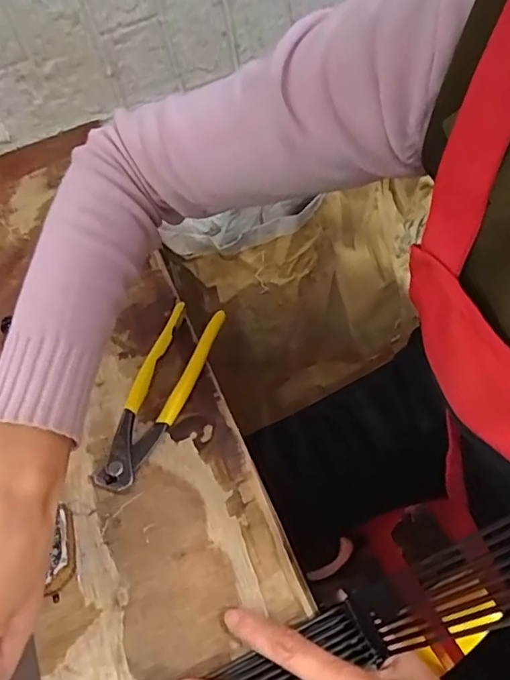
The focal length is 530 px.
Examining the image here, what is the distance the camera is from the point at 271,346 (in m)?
0.643

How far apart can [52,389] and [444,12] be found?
0.892ft

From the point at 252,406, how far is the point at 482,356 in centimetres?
45.4

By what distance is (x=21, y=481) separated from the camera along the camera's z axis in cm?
29.3

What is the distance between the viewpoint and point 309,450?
48.9cm

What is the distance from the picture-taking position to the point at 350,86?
0.264 metres

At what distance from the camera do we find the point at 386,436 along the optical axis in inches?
19.24

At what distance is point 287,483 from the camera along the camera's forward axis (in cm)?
48.7

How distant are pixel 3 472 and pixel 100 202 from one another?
0.583 feet

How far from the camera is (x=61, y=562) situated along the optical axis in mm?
338

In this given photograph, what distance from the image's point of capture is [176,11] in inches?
24.07

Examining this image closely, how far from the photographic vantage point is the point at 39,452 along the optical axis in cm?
30.1

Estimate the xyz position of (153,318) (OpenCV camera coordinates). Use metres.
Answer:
(-0.090, -0.019, 0.469)

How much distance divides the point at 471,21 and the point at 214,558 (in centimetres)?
32.7

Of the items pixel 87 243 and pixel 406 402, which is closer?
pixel 87 243

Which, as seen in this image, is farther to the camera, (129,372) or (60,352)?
(129,372)

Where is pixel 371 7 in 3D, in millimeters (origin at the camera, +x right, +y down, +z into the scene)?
(54, -156, 248)

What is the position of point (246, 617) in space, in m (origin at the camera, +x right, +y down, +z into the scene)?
(-0.005, 0.165, 0.315)

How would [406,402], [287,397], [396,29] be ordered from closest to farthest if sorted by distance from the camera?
[396,29] → [406,402] → [287,397]

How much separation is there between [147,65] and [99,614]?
1.883 ft

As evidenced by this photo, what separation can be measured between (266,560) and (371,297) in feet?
1.306

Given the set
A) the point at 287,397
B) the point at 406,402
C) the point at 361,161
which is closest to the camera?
the point at 361,161

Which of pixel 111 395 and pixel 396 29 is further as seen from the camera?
pixel 111 395
